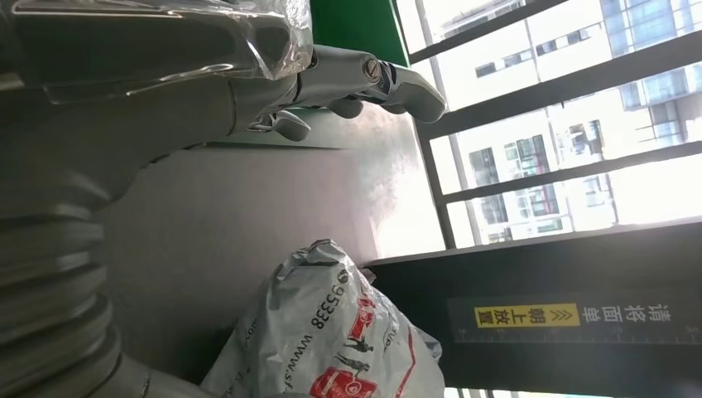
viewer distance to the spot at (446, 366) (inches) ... 16
